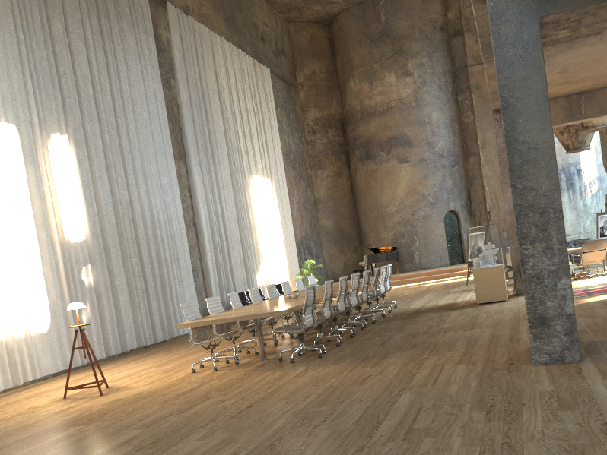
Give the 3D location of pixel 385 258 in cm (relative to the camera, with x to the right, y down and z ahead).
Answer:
(327, 125, 2672)

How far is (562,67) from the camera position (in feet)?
36.5

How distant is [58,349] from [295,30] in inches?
834

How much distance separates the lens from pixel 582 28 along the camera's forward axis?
6983mm

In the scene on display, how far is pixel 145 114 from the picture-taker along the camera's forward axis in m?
16.4

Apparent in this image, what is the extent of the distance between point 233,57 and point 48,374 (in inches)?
542

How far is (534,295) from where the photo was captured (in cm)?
641

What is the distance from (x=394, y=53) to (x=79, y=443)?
24.6 meters

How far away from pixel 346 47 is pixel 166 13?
12073 mm

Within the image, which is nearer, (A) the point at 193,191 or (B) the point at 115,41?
(B) the point at 115,41

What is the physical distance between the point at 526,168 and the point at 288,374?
3724 millimetres

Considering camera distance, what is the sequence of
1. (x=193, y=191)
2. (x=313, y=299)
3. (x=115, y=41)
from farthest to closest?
(x=193, y=191)
(x=115, y=41)
(x=313, y=299)

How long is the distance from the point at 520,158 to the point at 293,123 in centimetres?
2222

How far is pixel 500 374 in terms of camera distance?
6246mm

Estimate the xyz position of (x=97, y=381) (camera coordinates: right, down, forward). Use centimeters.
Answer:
(-275, 206, 882)

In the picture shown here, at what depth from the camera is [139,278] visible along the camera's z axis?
1475 cm

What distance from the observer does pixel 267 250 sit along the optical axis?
883 inches

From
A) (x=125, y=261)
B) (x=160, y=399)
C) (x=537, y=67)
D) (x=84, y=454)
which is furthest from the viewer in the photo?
(x=125, y=261)

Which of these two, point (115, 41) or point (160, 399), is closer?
point (160, 399)

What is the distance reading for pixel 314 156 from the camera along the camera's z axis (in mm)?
29542

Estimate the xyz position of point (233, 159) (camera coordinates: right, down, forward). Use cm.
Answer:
(-214, -205, 2092)

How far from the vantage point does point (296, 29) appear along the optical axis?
1175 inches
